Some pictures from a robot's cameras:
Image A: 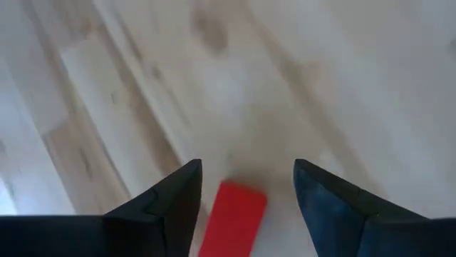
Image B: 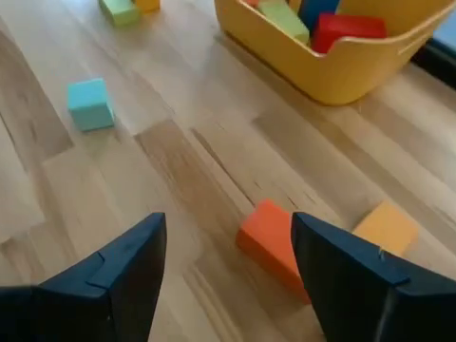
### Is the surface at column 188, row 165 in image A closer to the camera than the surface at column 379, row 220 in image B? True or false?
true

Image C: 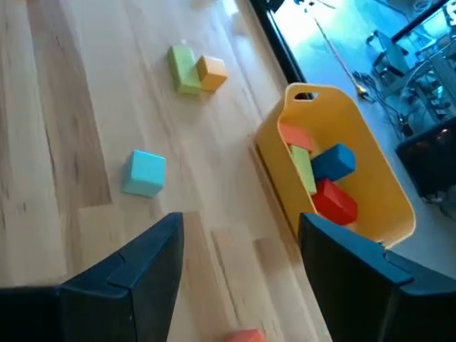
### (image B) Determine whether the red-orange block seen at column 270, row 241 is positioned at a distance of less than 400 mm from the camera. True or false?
true

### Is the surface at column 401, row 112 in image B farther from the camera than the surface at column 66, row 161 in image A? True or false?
true

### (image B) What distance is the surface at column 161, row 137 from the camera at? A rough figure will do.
approx. 257 mm

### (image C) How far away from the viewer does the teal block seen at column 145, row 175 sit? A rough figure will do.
approx. 257 mm

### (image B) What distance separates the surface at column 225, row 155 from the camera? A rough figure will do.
approx. 252 mm

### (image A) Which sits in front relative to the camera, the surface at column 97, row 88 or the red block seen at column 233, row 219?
the red block seen at column 233, row 219

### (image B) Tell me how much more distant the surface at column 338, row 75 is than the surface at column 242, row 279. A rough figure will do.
approx. 45 mm

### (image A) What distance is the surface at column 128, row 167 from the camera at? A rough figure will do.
approx. 167 mm

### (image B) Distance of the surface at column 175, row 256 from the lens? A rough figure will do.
approx. 207 mm

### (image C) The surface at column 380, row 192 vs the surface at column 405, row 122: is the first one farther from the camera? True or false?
false

